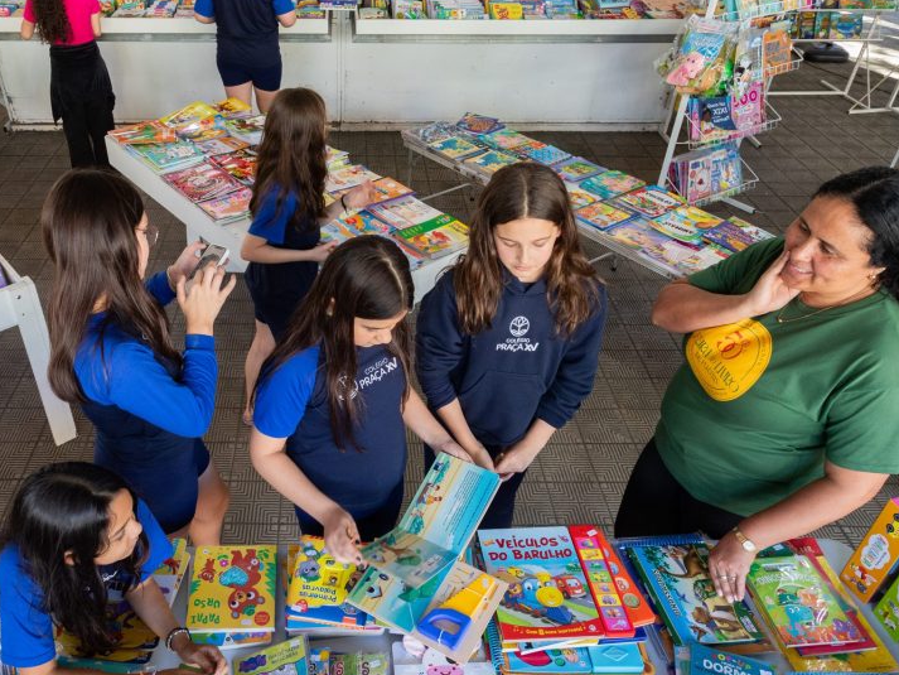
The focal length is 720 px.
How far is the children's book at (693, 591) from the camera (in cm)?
157.5
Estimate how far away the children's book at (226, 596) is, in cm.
159.3
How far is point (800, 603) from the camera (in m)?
1.548
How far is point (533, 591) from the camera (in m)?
1.554
